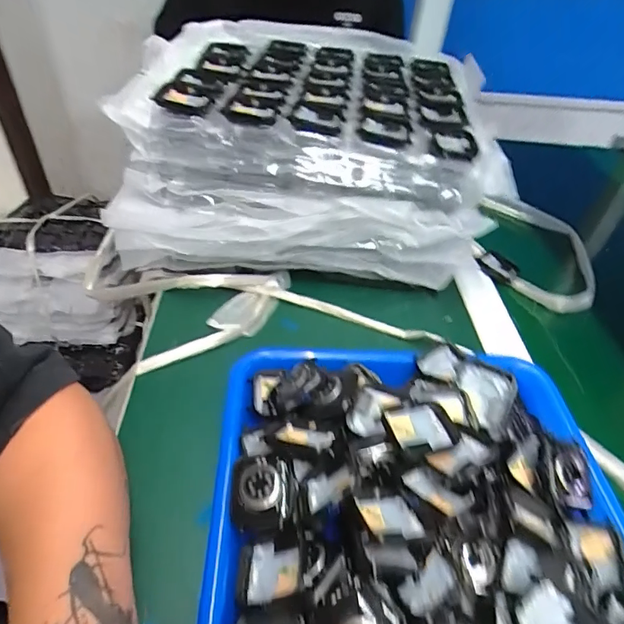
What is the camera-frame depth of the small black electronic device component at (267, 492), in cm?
26.4
